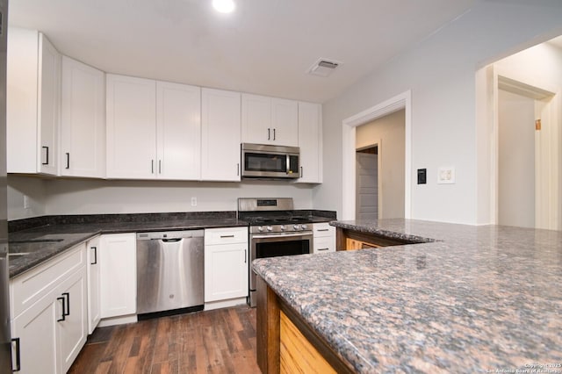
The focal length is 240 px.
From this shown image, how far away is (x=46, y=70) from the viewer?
1.90 metres

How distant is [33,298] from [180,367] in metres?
1.01

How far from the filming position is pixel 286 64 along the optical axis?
231cm

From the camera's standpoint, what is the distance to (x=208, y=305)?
8.32ft

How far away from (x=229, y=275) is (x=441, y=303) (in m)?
2.39

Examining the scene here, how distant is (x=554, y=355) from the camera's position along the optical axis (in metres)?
0.32

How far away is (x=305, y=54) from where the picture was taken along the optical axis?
84.9 inches

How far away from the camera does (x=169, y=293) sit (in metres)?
2.36

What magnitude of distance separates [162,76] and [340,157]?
2.20 m

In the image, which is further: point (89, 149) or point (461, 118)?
point (89, 149)

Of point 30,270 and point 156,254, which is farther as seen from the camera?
point 156,254

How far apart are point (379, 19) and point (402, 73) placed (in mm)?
566

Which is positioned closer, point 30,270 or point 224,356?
point 30,270

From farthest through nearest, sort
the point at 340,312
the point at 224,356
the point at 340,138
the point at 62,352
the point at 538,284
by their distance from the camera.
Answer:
the point at 340,138
the point at 224,356
the point at 62,352
the point at 538,284
the point at 340,312

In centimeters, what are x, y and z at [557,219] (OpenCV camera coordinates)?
(218, 26, 190)

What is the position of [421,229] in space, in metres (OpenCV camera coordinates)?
(0.83, 0.25, 1.42)

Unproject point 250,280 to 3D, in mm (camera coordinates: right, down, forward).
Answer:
(-331, 1020, 2631)

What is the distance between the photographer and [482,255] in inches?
32.5

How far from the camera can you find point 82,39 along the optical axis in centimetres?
193

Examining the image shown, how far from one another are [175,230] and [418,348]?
2.40 m

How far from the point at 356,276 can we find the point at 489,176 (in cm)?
157

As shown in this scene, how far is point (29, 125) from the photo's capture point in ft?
5.93

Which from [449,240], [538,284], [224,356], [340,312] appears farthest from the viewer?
[224,356]
